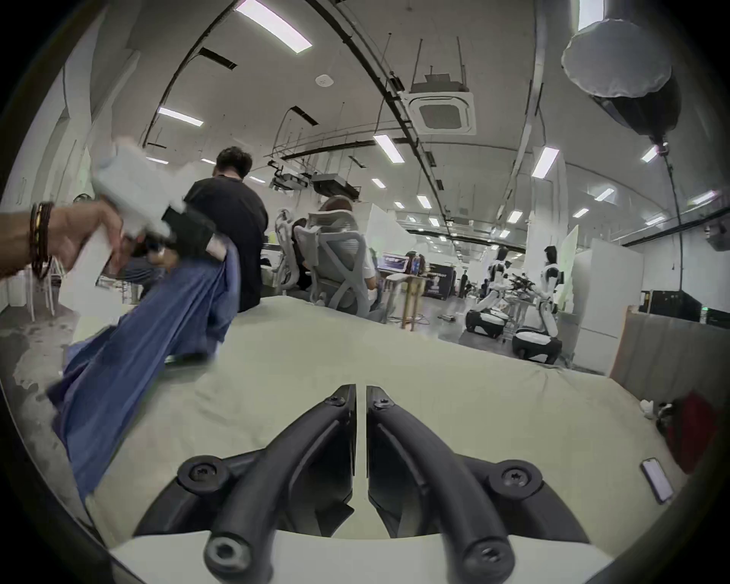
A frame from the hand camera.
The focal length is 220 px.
In the comparison between point (468, 388) and point (242, 298), the closer to the camera is point (468, 388).
From the camera's viewpoint, the farther of point (217, 395) and point (461, 326) is point (461, 326).
Point (311, 376) sits 0.461 meters from the camera.
Point (268, 193) lies at roughly 6.421 meters from the camera.
From the lens, point (444, 390) is about 0.485 meters away.
The direct distance between point (461, 326) and point (468, 388) works out to 3.494 meters.
The distance separating point (444, 390) and point (268, 193) is roughly 7.779 meters.
